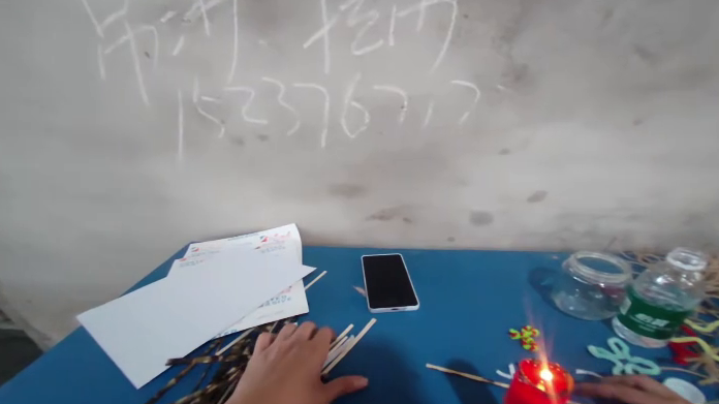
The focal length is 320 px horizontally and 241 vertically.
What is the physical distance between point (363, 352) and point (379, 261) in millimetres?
224

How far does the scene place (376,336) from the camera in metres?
0.45

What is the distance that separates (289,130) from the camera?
58.4 cm

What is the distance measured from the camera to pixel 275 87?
0.54 meters

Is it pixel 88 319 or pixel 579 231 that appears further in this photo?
pixel 579 231

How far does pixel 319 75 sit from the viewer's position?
52.4 centimetres

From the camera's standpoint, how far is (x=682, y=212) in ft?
1.92

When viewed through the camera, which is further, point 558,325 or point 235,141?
point 235,141

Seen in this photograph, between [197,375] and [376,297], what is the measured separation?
0.851 ft

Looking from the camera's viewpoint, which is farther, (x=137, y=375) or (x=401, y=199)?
(x=401, y=199)

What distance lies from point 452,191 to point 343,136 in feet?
0.82

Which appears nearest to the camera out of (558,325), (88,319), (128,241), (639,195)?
(558,325)

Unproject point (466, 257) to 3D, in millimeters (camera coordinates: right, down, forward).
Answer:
(209, 142, 622)

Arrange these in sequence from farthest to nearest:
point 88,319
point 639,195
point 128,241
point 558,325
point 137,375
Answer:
point 128,241
point 639,195
point 88,319
point 558,325
point 137,375

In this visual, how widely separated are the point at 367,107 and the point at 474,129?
0.618ft

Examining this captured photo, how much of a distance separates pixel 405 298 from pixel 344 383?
0.602ft

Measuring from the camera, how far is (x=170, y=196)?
2.388 ft

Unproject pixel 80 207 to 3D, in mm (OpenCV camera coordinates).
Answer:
(-637, 16, 775)

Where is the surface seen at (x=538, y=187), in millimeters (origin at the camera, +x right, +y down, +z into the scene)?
(333, -37, 584)

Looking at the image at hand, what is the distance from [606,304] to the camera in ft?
1.50

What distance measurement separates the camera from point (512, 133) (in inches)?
21.09

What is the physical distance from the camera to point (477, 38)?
461mm

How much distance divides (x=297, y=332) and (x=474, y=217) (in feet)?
1.41
